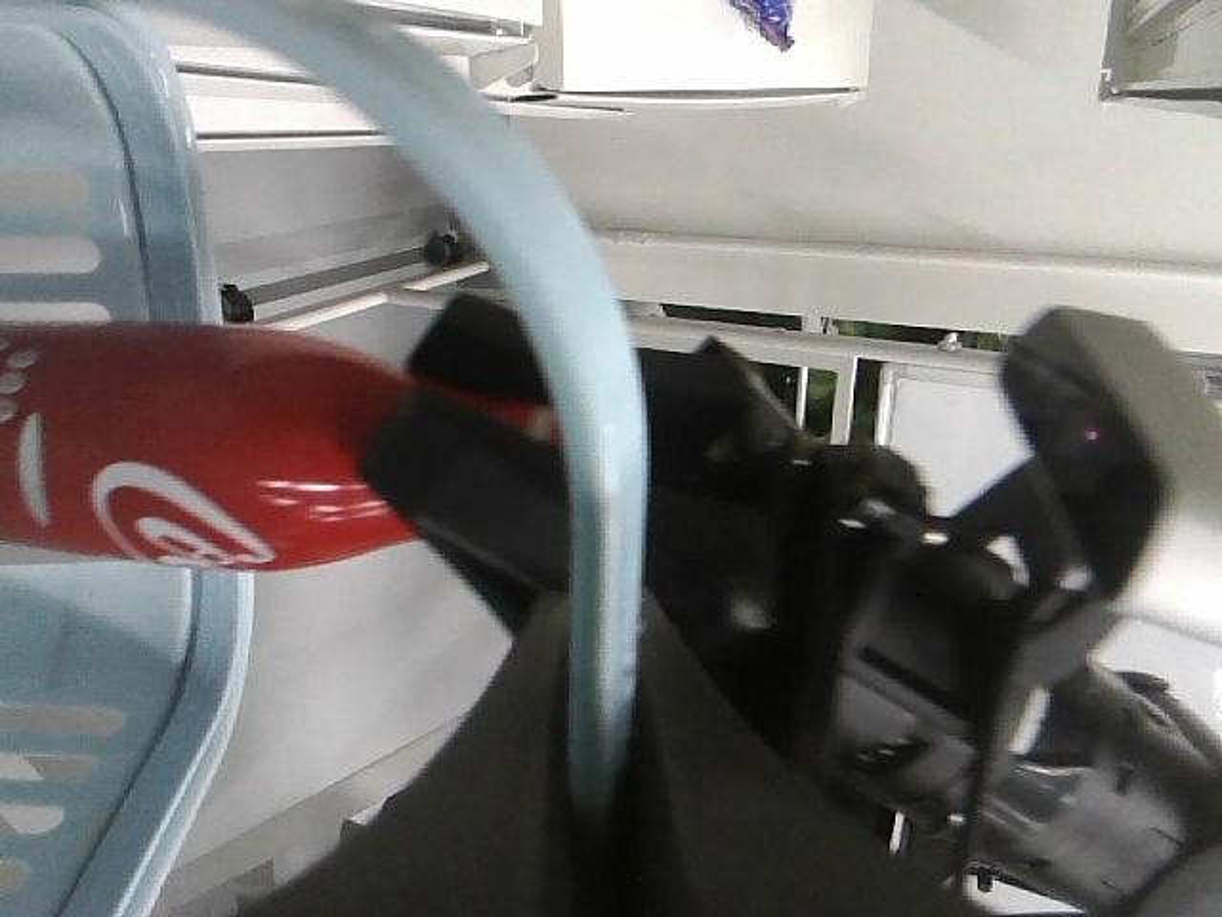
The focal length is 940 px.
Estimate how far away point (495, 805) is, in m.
0.072
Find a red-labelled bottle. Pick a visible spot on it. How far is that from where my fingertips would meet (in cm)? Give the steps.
Where the fingertips would meet: at (594, 655), depth ~ 12.0 cm
Red-labelled bottle: at (163, 444), depth ~ 16.8 cm
Ahead = object depth - fingertip depth = 16.8 - 12.0 = 4.8 cm
Right of the fingertips ~ -7.6 cm
Down from the fingertips ~ -2.6 cm
Total distance = sqrt(ahead**2 + right**2 + down**2) = sqrt(4.8**2 + (-7.6)**2 + (-2.6)**2) = 9.4 cm
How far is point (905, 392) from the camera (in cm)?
112.5
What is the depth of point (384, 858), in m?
0.063
